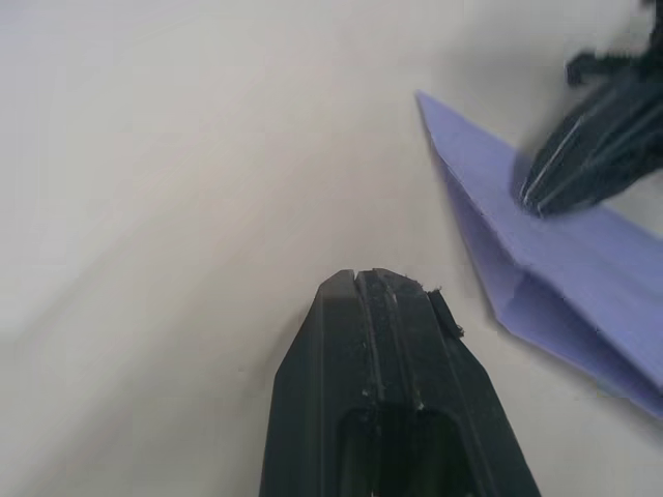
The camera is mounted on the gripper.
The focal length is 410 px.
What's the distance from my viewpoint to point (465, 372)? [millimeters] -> 62mm from the camera.
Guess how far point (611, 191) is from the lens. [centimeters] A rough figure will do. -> The camera is 14cm from point (611, 191).
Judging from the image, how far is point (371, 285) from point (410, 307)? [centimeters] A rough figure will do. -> About 1cm, straight-line.
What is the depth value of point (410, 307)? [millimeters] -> Approximately 71mm.
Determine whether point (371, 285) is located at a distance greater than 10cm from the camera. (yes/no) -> No
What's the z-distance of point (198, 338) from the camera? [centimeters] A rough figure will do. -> Close to 11cm.
